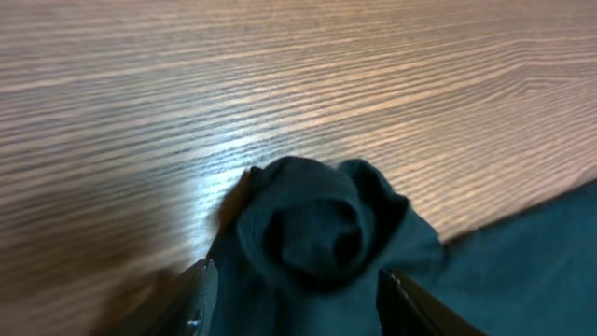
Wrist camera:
What is the distance between the camera and the small knot near column 308, row 224 in inches?
5.8 inches
The gripper needs to line up with the small knot near column 308, row 224; what side-to-side move does that take in inches?
0.2 inches to the right
